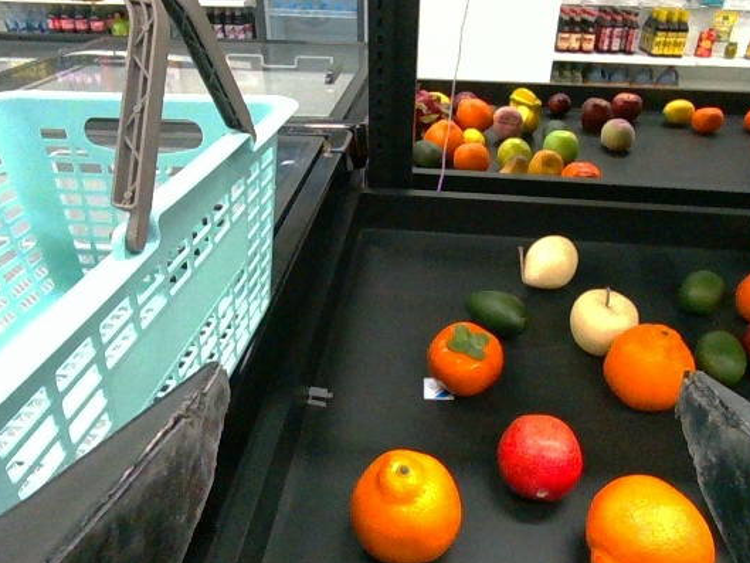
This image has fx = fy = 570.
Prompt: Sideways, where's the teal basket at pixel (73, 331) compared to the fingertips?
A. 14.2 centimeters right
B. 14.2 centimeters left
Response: B

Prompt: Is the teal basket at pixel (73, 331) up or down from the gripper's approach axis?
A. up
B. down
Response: B

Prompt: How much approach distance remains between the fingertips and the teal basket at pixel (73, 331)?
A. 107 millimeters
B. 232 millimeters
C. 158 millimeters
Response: A

